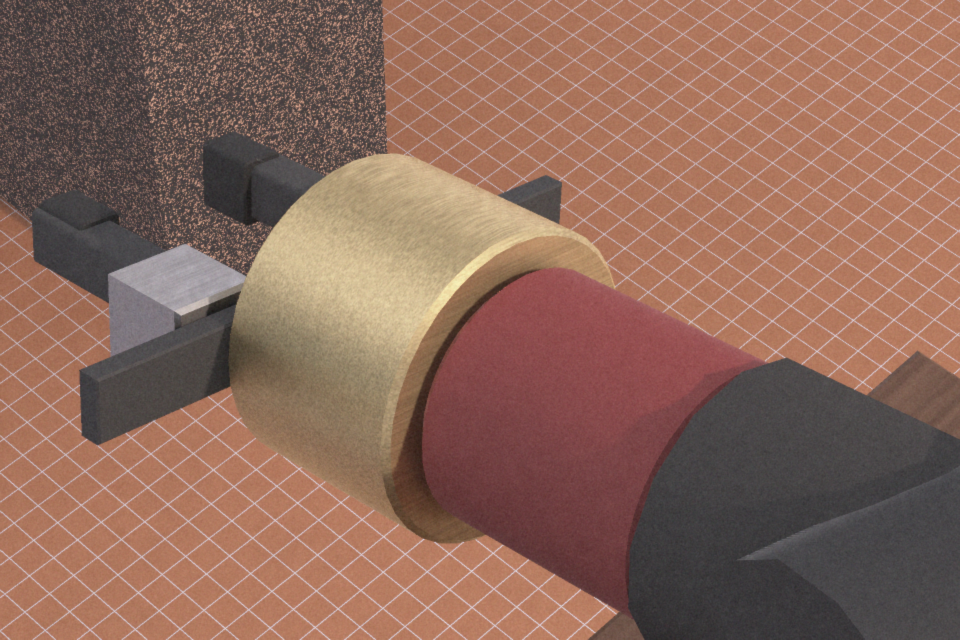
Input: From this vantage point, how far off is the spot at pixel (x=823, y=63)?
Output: Somewhere near 2.09 meters.
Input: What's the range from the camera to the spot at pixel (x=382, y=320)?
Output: The spot at pixel (x=382, y=320) sits about 0.50 meters away.
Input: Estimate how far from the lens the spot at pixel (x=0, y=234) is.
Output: The camera is 1.96 meters from the spot at pixel (x=0, y=234).
